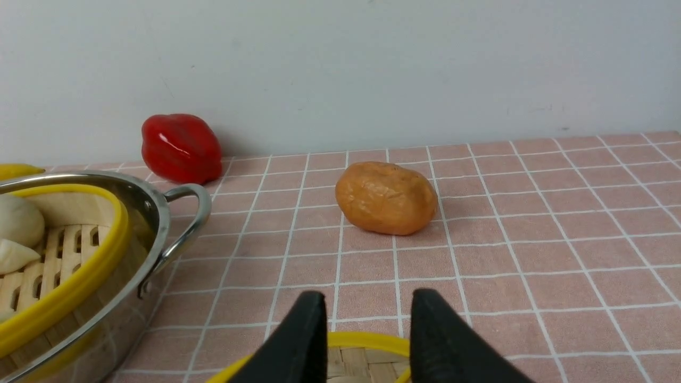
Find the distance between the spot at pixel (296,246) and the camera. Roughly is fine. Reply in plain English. 41 centimeters from the camera.
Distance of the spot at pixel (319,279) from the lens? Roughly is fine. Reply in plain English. About 37 centimeters from the camera.
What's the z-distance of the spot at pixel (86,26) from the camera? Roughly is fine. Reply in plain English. I'd say 50 centimeters.
